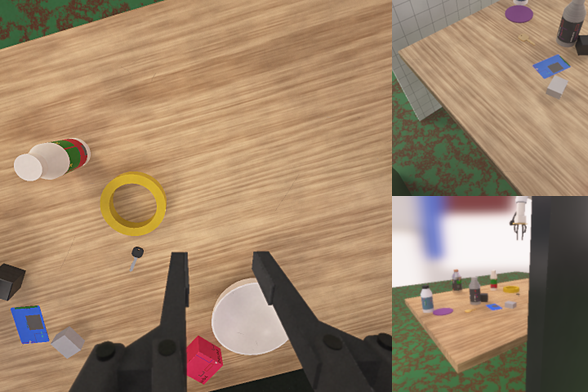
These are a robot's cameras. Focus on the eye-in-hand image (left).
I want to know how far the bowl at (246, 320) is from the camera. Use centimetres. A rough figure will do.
52 cm
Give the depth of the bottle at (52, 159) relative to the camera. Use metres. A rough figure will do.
0.31 m
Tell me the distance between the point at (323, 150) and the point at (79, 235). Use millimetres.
441 mm
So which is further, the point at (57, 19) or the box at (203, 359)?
the point at (57, 19)
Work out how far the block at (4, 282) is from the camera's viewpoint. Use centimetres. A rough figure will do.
43 cm
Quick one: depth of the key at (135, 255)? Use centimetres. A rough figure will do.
47 cm
